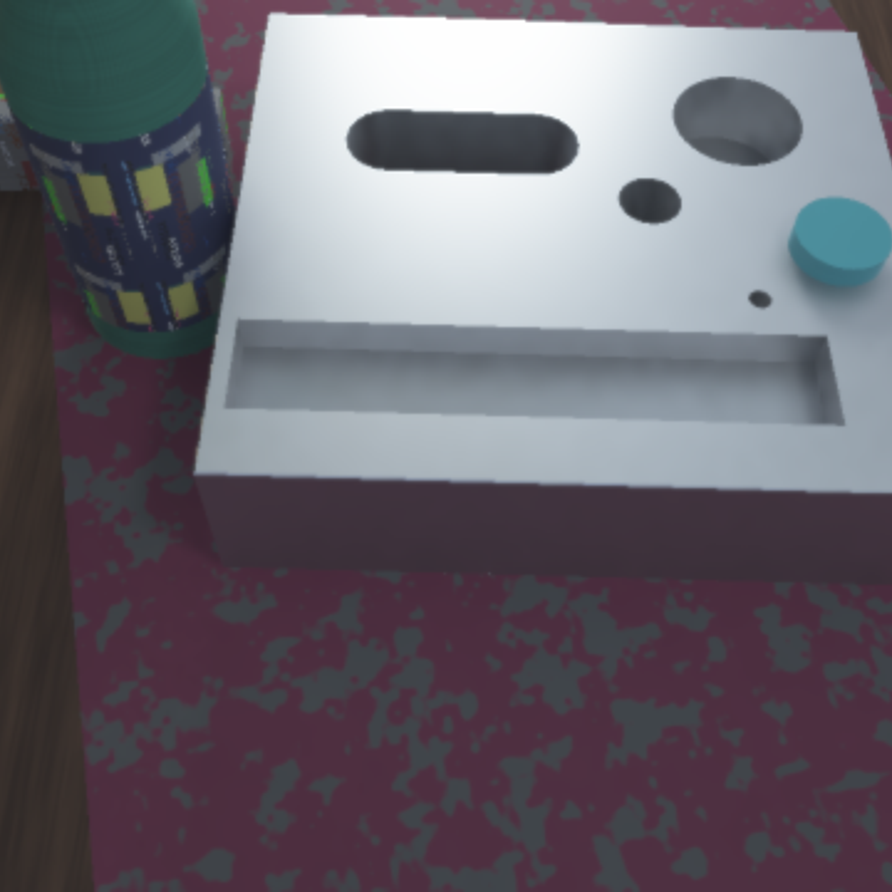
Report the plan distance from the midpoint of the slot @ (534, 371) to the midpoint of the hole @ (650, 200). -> approx. 8.1 cm
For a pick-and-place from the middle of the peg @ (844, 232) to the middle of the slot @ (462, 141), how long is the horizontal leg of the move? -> approx. 12.7 cm
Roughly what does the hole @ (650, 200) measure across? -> approx. 2.1 cm
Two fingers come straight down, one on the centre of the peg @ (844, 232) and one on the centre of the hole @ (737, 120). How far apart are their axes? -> approx. 6.4 cm
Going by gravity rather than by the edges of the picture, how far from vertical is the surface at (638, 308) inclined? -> approx. 90°
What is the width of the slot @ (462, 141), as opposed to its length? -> approx. 3.0 cm
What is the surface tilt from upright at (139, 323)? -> approx. 1°
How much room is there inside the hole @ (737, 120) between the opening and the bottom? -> approx. 2.8 cm
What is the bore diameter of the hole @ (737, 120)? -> approx. 4.5 cm
